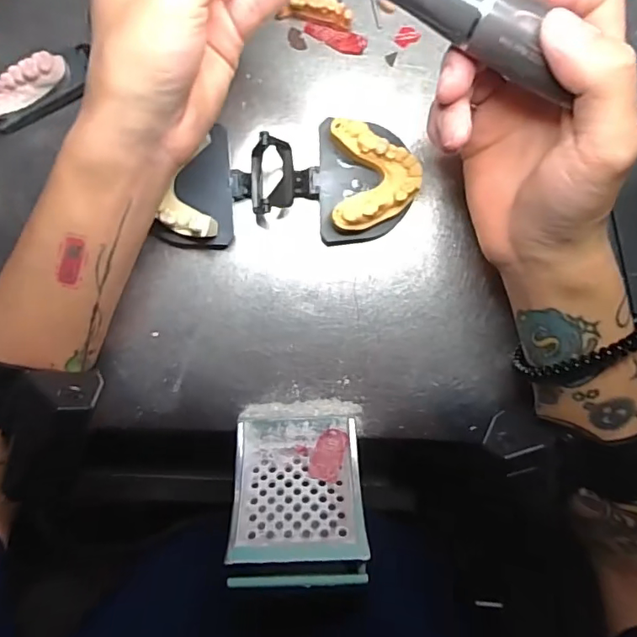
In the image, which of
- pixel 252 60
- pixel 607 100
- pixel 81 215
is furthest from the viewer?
pixel 252 60

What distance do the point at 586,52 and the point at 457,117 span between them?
54 millimetres

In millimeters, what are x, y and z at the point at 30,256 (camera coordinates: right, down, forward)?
(-137, -30, 232)

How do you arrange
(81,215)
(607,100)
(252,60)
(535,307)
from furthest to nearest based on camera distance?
(252,60)
(535,307)
(81,215)
(607,100)

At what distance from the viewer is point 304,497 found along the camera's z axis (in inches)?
11.28

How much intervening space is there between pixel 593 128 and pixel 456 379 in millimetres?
176

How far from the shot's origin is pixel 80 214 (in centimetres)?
22.6

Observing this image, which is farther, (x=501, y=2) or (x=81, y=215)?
(x=81, y=215)

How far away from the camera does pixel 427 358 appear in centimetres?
31.9

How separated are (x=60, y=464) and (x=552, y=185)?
0.260 metres

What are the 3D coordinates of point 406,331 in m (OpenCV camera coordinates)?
(0.056, 0.009, 0.317)

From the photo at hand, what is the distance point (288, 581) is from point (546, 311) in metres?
0.194

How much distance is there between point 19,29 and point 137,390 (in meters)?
0.248

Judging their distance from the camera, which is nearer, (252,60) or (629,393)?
(629,393)

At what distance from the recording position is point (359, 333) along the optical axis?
0.316 metres

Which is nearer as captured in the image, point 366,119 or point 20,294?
point 20,294

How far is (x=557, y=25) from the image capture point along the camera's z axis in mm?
177

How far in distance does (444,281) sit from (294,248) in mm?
121

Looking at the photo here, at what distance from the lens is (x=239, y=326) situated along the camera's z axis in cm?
31.3

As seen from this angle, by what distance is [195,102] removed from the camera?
234mm

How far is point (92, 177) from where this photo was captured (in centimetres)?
22.1

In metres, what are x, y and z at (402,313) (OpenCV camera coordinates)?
(0.054, -0.003, 0.316)

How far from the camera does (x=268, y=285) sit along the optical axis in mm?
313
